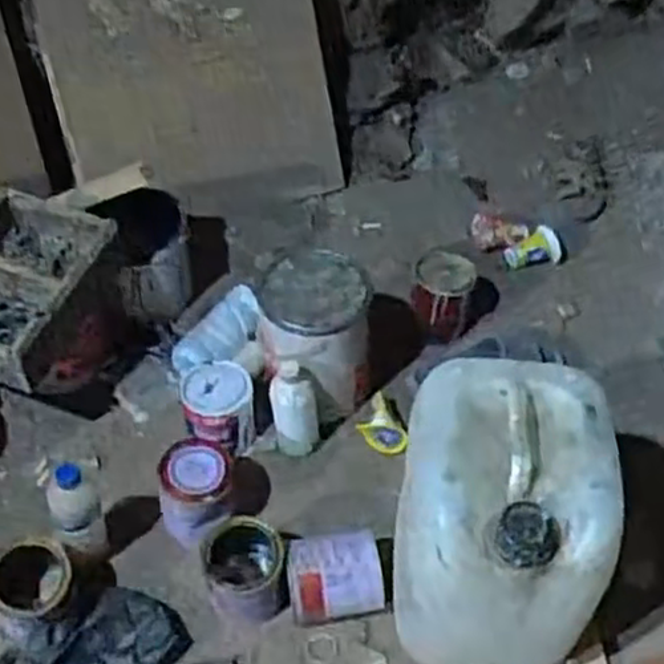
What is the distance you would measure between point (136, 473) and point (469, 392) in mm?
649

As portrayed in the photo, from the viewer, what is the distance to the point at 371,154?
2006mm

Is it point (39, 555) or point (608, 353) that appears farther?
point (608, 353)

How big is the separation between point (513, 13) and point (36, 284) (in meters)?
1.33

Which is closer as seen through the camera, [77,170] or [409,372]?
[409,372]

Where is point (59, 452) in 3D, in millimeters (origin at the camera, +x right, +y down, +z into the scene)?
(-461, 203, 1541)

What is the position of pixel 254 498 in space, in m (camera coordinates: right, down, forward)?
(-0.115, 0.246, 1.354)

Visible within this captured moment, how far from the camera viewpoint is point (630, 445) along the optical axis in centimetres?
150.4

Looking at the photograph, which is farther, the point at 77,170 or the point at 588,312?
the point at 77,170

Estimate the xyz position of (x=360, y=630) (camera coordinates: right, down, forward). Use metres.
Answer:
(0.040, 0.420, 1.293)

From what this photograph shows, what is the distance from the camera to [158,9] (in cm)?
182.5

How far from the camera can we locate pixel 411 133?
2.12m

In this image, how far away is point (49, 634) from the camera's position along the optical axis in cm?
126.4

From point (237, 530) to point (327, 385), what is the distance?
281 millimetres

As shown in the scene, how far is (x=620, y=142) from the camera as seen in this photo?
2.06m

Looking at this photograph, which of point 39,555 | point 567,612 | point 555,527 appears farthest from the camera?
point 39,555

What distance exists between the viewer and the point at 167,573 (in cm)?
138.2

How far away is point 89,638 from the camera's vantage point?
4.152ft

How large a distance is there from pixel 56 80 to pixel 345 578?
3.850 feet

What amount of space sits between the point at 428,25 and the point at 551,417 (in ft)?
4.47

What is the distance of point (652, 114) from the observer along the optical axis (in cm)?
214.4

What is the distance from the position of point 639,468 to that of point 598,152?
2.596 feet

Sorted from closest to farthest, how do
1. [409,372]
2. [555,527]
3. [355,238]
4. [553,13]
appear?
[555,527]
[409,372]
[355,238]
[553,13]
